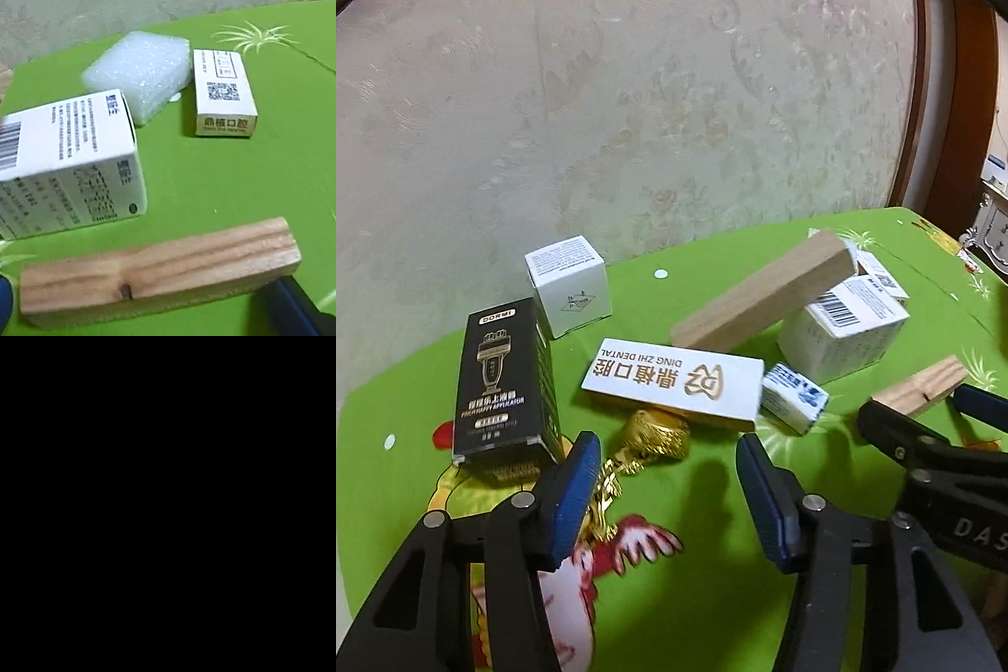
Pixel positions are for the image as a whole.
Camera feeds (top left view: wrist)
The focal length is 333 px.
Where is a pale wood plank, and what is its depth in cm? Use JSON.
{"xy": [162, 277], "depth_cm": 10.4}
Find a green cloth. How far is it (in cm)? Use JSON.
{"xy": [323, 186], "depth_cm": 14.1}
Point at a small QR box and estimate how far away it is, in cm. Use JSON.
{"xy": [224, 94], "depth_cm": 16.4}
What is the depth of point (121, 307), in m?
0.105
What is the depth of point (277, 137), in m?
0.163
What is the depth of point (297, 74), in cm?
19.8
